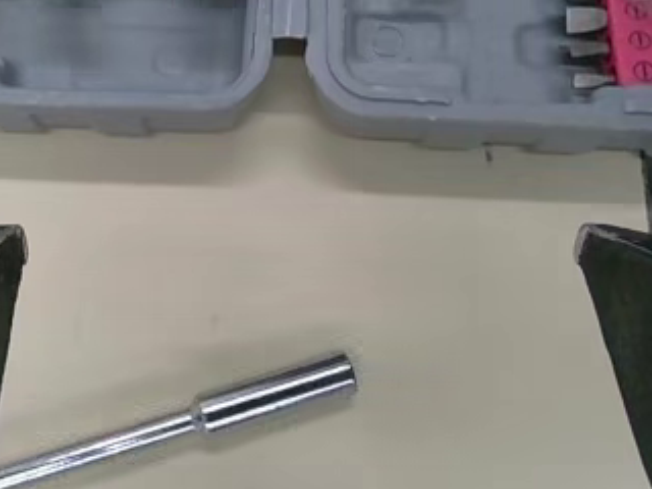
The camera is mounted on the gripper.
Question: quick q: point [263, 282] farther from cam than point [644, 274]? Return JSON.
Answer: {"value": true}

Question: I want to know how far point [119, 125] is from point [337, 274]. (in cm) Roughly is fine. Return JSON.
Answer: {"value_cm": 6}

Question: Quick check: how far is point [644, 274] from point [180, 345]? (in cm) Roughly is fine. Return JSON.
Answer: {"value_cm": 11}

